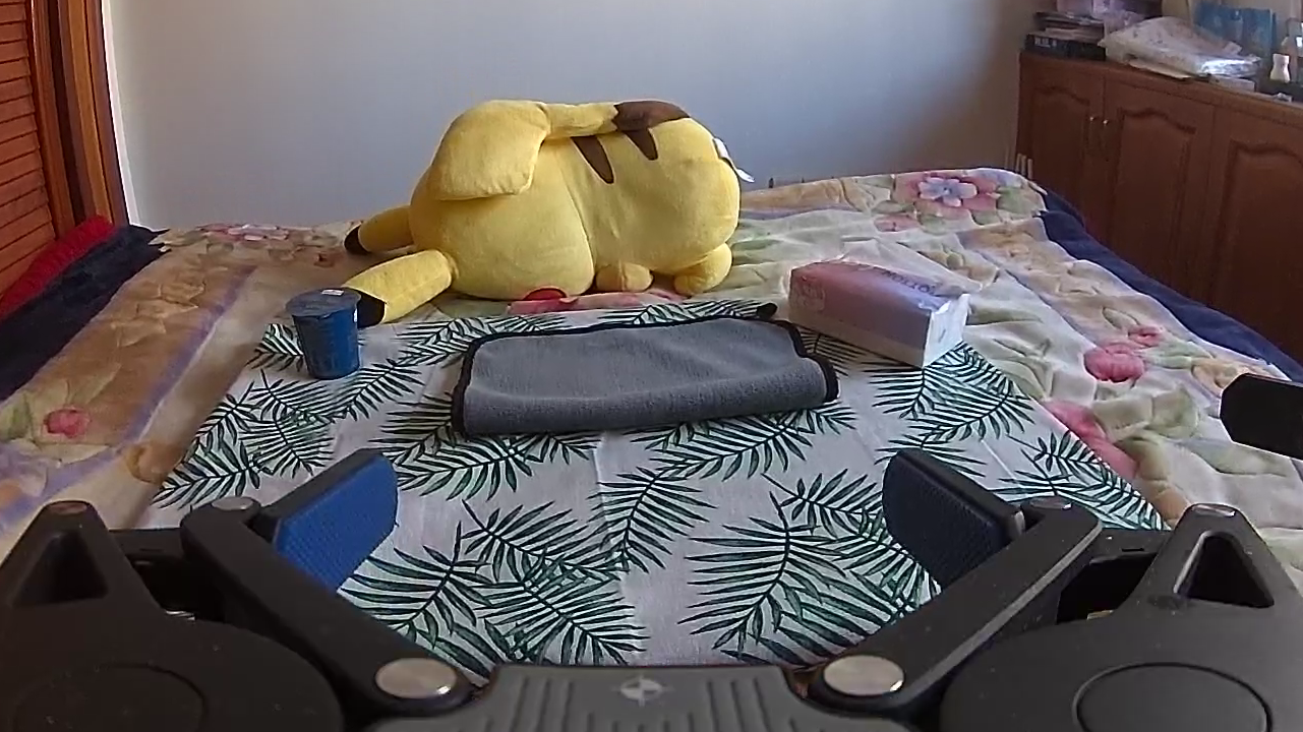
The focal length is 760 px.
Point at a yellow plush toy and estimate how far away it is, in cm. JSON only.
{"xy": [573, 197], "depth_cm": 85.6}
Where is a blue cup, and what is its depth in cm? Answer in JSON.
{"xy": [323, 316], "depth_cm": 61.3}
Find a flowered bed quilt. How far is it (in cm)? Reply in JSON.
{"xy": [1075, 385], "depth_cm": 63.3}
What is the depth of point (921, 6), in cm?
184.3
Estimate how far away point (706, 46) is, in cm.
182.7
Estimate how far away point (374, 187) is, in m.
1.843
